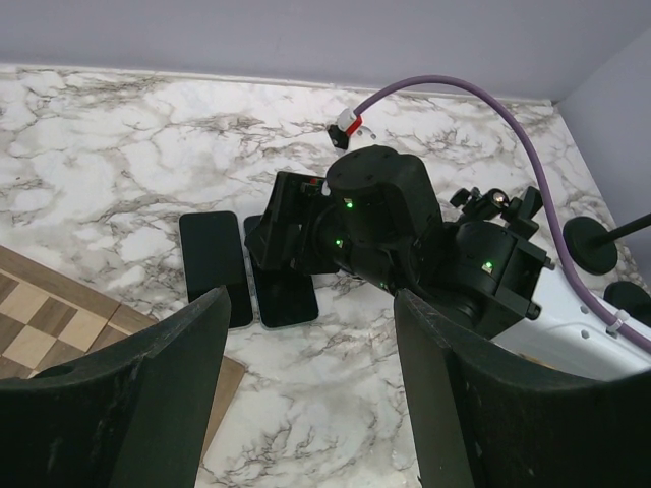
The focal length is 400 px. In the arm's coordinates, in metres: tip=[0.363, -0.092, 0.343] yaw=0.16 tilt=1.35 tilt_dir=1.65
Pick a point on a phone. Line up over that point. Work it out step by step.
Phone: at (211, 243)
Going straight down, the gripper lands at: (218, 393)
Error right in the image ≈ -0.029 m
Error up in the image ≈ 0.166 m
Image right, in the arm's axes = (cos(yaw), sin(yaw)) = (cos(0.16), sin(0.16)) = (0.987, 0.159)
Image up, in the arm's axes = (-sin(yaw), cos(yaw)) = (-0.159, 0.987)
Move = error right · image right + error up · image up = -0.029 · (0.987, 0.159) + 0.166 · (-0.159, 0.987) = (-0.055, 0.159) m
Goal = tip + move = (0.363, -0.092) + (-0.055, 0.159) = (0.308, 0.067) m
Length of the move = √((-0.055)² + 0.159²) = 0.168 m
Already lined up (within 0.02 m)? 0.168 ≥ 0.02, so no
